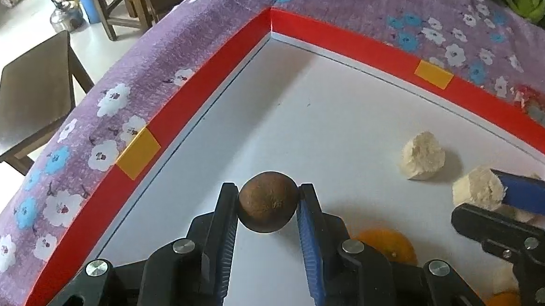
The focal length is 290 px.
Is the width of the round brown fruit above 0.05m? no
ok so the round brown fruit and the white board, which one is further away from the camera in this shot The white board lies farther out.
